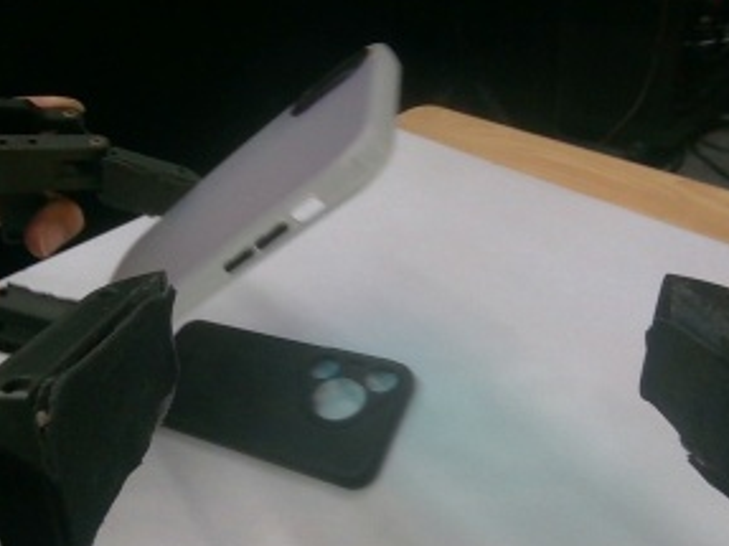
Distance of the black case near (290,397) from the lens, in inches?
11.9
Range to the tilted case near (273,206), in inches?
5.4
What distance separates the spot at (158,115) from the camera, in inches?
40.6
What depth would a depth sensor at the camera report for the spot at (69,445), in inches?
2.5
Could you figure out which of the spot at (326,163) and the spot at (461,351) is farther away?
spot at (461,351)
